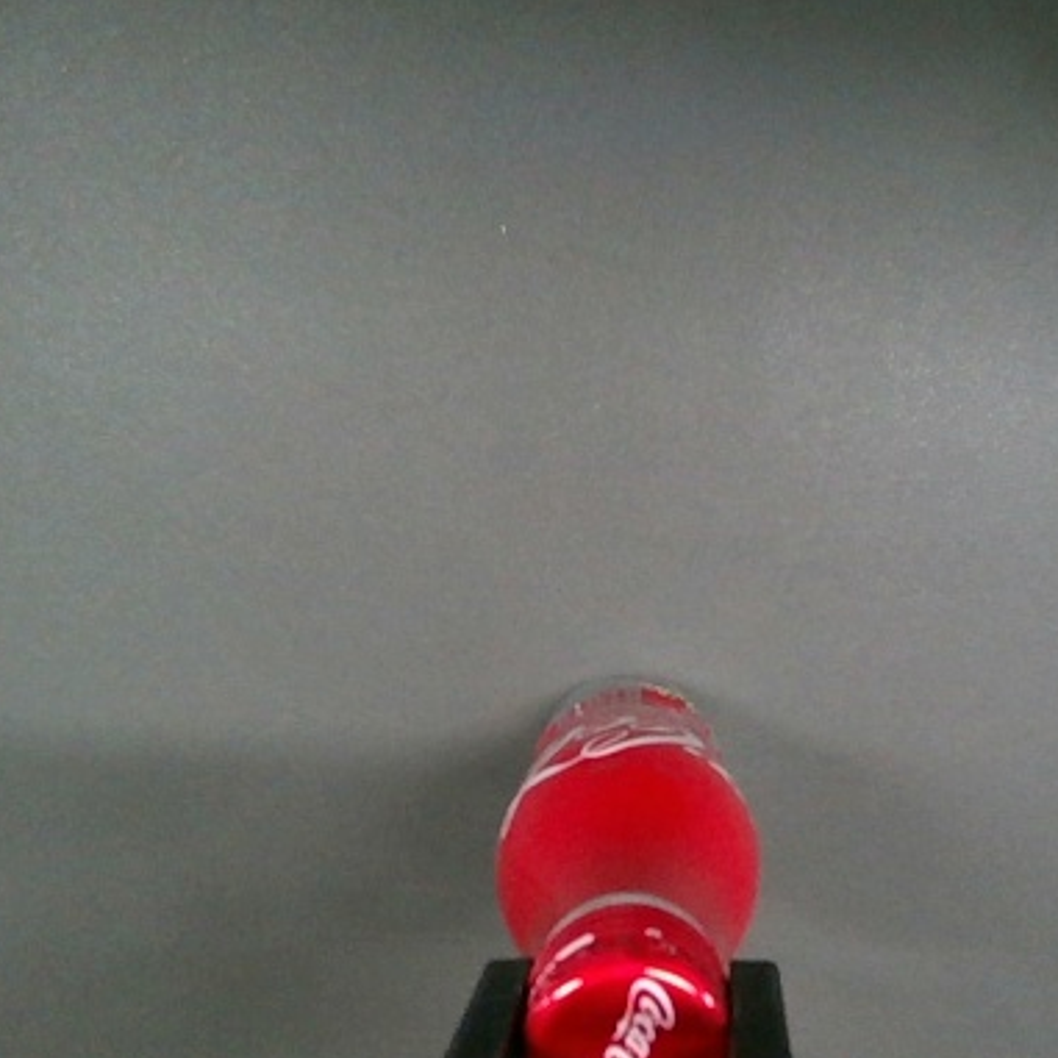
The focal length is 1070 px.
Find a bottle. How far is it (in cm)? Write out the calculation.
Pixel: (626, 834)
Endpoints: (504, 913), (751, 913)
Size in the image = 751 - 504 = 247 px
Physical size: about 4.2 cm
Depth = focal length * physical size / size in the image = 1070 * 4.2 / 247 = 18.2 cm
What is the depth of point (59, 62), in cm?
28.4
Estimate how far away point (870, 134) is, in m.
0.301
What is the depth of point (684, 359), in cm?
30.4
